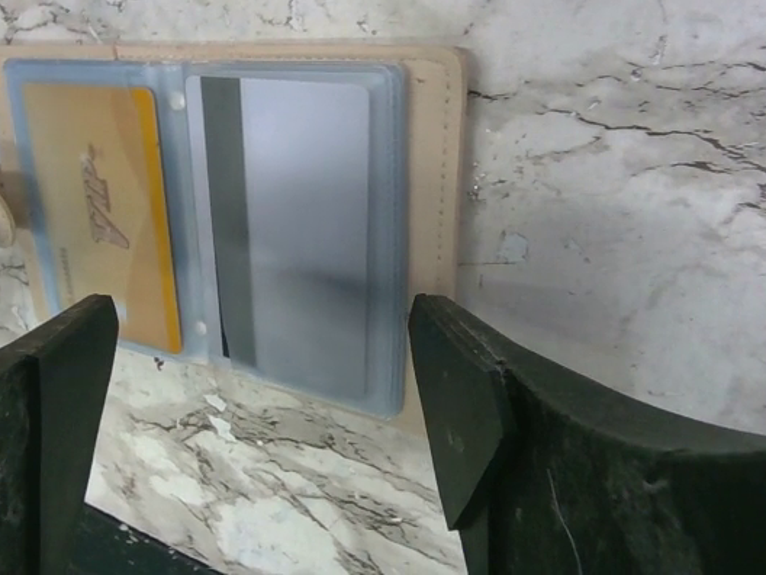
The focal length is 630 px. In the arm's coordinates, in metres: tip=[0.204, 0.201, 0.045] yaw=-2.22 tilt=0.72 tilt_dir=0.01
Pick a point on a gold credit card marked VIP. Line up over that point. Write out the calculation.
Gold credit card marked VIP: at (95, 138)
Spot straight below the gripper: (309, 272)
Error right in the picture ≈ -0.071 m
Error up in the picture ≈ 0.030 m
Picture right, in the arm's axes = (cos(yaw), sin(yaw)) = (cos(-2.22), sin(-2.22)) = (-0.605, -0.797)
Picture up, in the arm's axes = (-sin(yaw), cos(yaw)) = (0.797, -0.605)
Move = error right × picture right + error up × picture up = -0.071 × (-0.605, -0.797) + 0.030 × (0.797, -0.605) = (0.067, 0.038) m
New position = tip + move = (0.204, 0.201) + (0.067, 0.038) = (0.271, 0.239) m
Length of the move = √(0.067² + 0.038²) = 0.077 m
Lined up before the move (within 0.02 m)? 0.077 ≥ 0.02, so no
